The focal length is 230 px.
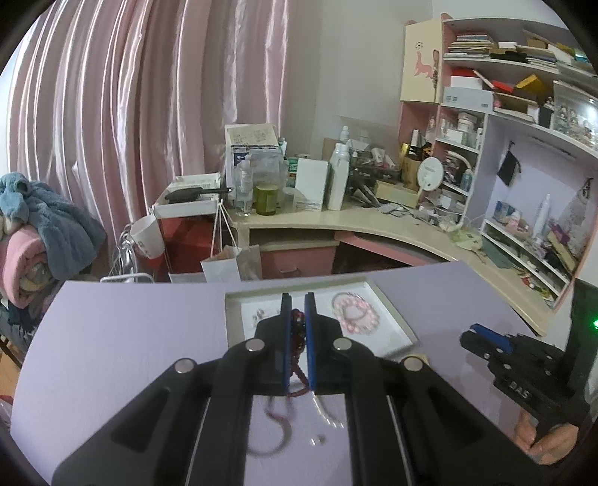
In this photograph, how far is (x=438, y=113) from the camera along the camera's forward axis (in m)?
0.830

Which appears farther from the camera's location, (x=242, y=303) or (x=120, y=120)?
(x=120, y=120)

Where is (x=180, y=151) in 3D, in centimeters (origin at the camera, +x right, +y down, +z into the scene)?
(-49.8, -38.9, 82.1)

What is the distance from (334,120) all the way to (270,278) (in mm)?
815

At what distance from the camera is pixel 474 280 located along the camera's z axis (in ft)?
1.758

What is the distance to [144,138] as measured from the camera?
2.380ft

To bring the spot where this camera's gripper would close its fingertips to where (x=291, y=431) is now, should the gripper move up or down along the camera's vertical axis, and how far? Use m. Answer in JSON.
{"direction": "down", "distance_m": 0.202}

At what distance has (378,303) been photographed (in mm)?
437

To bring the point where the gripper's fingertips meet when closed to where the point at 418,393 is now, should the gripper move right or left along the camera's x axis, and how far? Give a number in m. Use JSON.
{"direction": "right", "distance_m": 0.037}

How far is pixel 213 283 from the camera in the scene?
44.9 centimetres

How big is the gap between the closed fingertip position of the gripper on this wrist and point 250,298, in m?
0.304

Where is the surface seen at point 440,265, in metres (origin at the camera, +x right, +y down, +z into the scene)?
(0.426, 0.065, 0.591)

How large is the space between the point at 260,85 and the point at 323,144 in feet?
1.405

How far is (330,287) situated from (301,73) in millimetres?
965

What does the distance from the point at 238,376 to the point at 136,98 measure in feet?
3.466

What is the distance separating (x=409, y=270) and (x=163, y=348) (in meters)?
0.581

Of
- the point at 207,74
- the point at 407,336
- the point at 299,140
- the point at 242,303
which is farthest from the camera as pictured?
the point at 299,140

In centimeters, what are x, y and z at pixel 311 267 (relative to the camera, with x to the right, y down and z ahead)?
(5.2, 9.2, 90.8)

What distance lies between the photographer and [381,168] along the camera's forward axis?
1.074 metres

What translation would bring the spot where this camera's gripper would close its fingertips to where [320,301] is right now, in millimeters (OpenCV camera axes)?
(42, 75, 305)

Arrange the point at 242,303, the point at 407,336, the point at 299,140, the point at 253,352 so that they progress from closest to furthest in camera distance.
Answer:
1. the point at 253,352
2. the point at 407,336
3. the point at 242,303
4. the point at 299,140

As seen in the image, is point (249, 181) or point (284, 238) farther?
point (284, 238)

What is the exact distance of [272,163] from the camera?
757mm

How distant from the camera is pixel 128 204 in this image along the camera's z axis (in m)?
0.820

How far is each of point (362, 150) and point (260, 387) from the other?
3.662 feet

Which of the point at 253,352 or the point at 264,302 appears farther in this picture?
the point at 264,302

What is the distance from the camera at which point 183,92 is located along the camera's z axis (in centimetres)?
68.3
